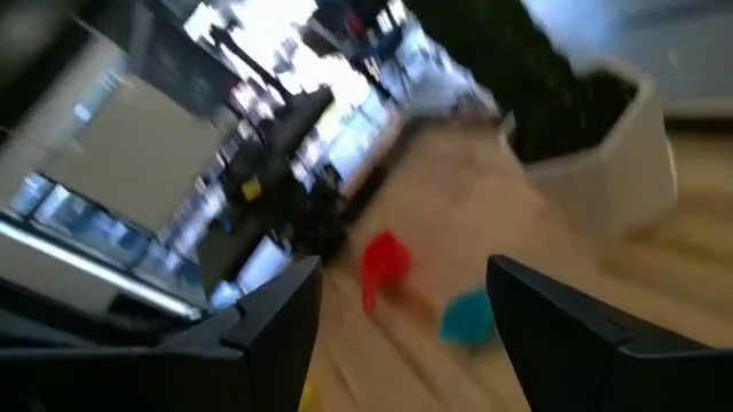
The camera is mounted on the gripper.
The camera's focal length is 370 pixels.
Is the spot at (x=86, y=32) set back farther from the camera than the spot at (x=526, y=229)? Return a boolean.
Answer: True
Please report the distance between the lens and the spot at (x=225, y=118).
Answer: 1.33 m.
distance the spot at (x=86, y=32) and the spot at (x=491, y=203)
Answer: 3.46 m.
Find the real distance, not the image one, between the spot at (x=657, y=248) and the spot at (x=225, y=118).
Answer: 1.32 m.
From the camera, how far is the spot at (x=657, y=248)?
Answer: 0.37 m.
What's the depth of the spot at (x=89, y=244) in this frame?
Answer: 3.15 m.
